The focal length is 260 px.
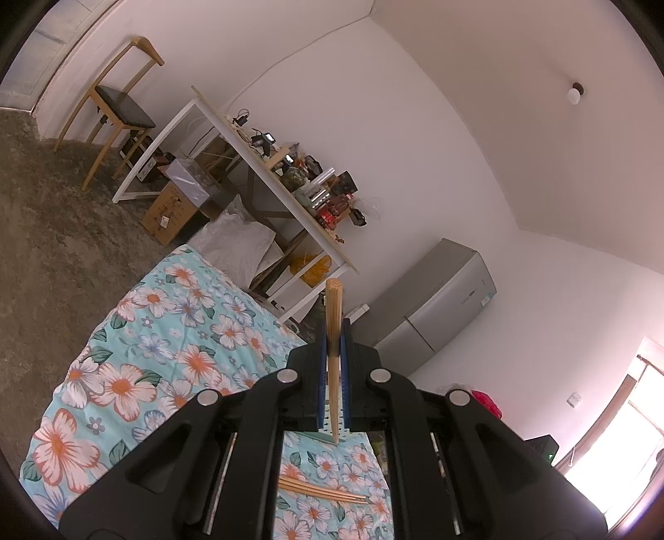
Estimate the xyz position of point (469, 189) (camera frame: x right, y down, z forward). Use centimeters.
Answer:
(155.8, -85.4, 254.2)

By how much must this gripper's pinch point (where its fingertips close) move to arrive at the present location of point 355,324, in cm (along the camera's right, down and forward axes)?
(21.5, 56.6, 238.2)

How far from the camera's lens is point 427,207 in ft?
8.234

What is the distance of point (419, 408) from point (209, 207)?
153.6 centimetres

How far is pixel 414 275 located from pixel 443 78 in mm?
2205

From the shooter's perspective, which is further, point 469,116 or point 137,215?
point 469,116

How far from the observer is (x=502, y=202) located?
2645 millimetres

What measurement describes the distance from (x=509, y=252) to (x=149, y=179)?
3.701 meters

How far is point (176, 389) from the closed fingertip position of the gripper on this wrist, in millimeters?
218

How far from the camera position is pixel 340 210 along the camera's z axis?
5.301 feet

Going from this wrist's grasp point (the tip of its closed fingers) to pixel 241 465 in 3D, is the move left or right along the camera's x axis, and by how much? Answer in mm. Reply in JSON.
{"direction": "left", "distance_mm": 21}

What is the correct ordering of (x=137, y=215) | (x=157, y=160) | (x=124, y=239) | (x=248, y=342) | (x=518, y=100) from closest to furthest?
(x=248, y=342), (x=124, y=239), (x=137, y=215), (x=157, y=160), (x=518, y=100)

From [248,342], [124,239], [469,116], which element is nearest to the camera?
[248,342]

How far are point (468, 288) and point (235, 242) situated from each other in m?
1.987

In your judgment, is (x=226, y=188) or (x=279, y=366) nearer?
(x=279, y=366)

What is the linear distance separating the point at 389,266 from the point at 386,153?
45.30 inches

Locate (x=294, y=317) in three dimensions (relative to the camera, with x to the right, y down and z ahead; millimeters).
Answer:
(-322, 426, 2014)

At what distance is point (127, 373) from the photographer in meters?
0.175

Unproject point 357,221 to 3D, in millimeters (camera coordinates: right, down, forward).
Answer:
(212, -388, 2277)

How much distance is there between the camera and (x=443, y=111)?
2285 mm

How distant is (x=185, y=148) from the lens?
1.839 metres

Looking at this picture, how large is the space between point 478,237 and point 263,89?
286.4cm

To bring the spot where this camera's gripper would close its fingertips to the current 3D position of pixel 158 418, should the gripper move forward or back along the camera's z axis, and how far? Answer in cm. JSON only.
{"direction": "forward", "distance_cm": 4.1}

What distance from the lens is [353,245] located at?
2.475 meters

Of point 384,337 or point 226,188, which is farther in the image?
point 384,337

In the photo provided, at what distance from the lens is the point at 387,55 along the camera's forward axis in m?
2.042

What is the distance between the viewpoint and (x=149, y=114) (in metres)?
1.210
